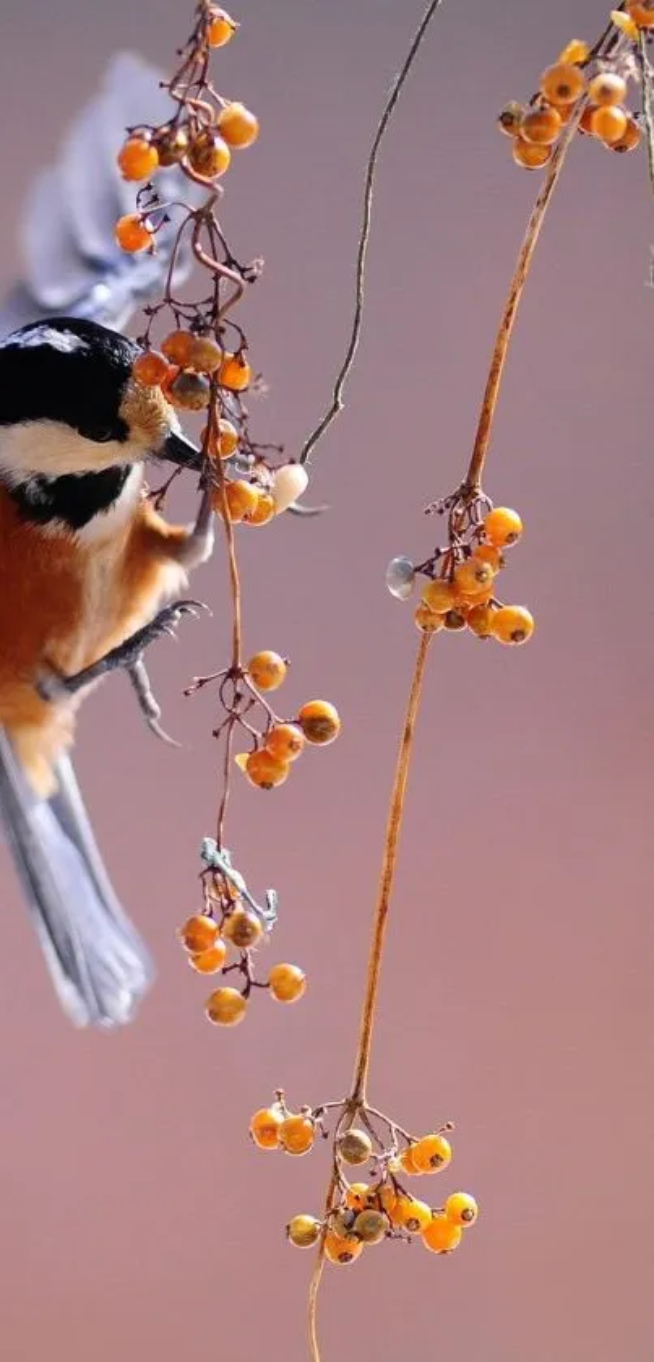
Q: Estimate, in the real 3D scene, the distance from pixel [221, 913] to the berry bunch at branch tip at [382, 1176]. Answer in cm. Reply in plain English.
A: That's roughly 5.1 centimetres.
Q: Estimate, in the real 3D scene, the distance from pixel [75, 398] to pixel [17, 400]. Answer in cm. Reply in plain English.
A: That's roughly 3.0 centimetres.
Q: What's the range from the camera to the berry bunch at branch tip at [382, 1176] in cm? Reply in plain English.
A: I'd estimate 39.2 centimetres.
Q: What's the distance to pixel [211, 124] from the camera position in cm? Reply in plain English.
A: Looks like 35.2 centimetres.
